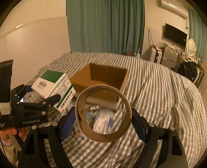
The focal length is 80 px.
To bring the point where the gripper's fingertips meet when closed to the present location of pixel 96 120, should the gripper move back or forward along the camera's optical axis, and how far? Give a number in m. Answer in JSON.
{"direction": "forward", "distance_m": 0.118}

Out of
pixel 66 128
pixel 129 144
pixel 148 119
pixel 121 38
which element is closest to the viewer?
pixel 66 128

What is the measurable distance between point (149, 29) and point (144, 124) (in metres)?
2.379

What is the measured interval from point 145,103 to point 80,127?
316 mm

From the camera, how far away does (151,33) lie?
4.863 feet

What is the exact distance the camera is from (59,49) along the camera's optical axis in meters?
0.720

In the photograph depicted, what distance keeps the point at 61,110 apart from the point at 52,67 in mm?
526

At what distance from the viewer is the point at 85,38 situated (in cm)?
112.3

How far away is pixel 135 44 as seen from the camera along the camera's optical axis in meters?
1.956

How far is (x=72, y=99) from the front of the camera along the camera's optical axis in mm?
368

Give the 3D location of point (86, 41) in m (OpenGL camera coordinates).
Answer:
(-0.290, 0.770, -1.180)

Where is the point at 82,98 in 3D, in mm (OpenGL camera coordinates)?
(-29, -17, -110)

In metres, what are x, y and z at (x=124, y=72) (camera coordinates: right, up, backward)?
(0.104, 0.069, -0.382)

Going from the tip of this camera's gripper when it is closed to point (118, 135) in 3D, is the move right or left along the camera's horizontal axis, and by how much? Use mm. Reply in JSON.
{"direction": "right", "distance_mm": 19}

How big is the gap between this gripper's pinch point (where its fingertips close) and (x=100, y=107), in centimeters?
19.5

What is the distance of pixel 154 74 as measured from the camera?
0.466 meters

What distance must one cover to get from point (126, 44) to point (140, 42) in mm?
429

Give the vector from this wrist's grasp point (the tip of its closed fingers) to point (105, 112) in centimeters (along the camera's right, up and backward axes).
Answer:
(0.6, -5.2, -13.5)

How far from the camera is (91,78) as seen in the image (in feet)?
1.593

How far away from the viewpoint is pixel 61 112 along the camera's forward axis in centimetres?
17.5

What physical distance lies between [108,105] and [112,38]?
2291 millimetres

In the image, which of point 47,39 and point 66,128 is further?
point 47,39

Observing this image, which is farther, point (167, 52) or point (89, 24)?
point (167, 52)

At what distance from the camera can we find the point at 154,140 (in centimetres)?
4.5

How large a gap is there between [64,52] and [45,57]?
27.6 cm

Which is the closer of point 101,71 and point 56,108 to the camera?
point 56,108

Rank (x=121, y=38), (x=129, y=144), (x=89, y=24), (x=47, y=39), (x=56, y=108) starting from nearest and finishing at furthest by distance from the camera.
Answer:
1. (x=56, y=108)
2. (x=129, y=144)
3. (x=47, y=39)
4. (x=89, y=24)
5. (x=121, y=38)
